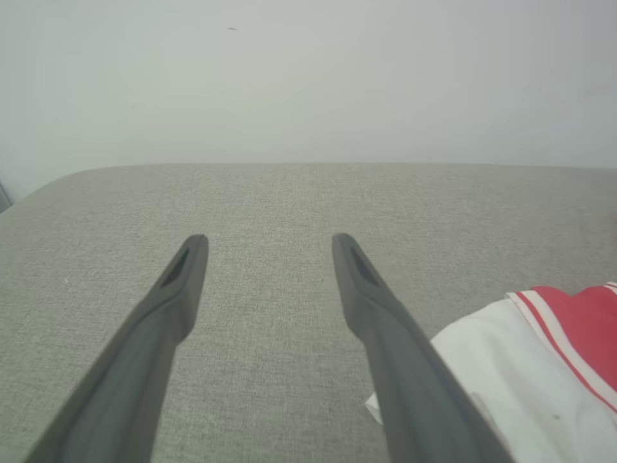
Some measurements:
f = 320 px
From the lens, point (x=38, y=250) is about 275 mm away.
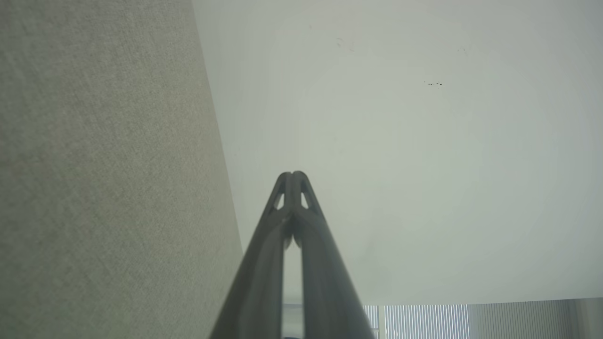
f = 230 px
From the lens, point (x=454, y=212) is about 825 mm away.
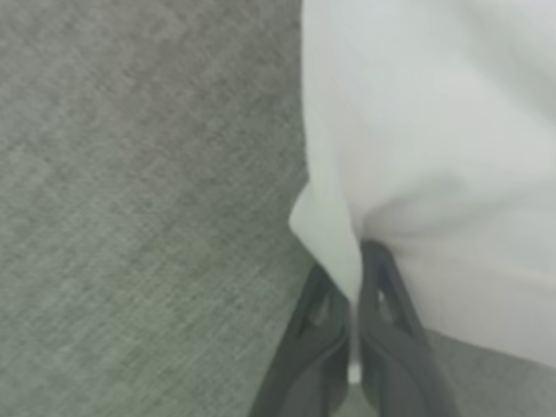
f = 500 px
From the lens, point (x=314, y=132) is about 90 mm away.
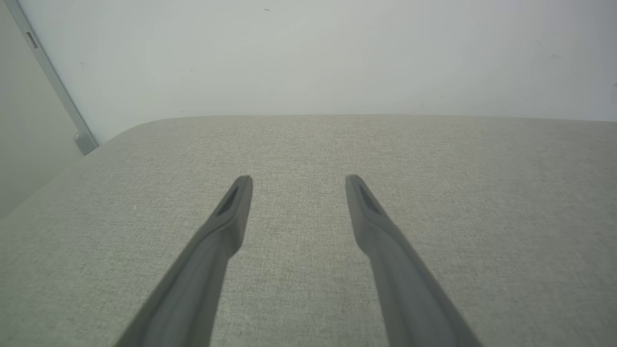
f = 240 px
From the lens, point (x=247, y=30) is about 527 mm away.
